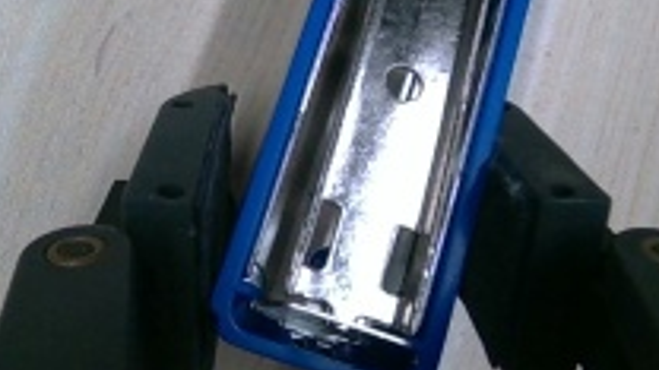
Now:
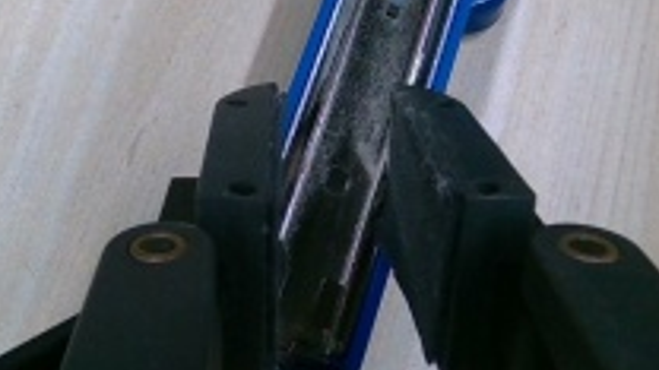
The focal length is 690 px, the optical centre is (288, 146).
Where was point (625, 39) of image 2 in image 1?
out of view
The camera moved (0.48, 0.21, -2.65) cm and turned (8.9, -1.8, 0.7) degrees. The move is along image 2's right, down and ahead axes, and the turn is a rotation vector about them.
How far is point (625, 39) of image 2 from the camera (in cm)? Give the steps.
Match in image 1: out of view, so can't triangulate
Depth by eye ≈ 15.9 cm
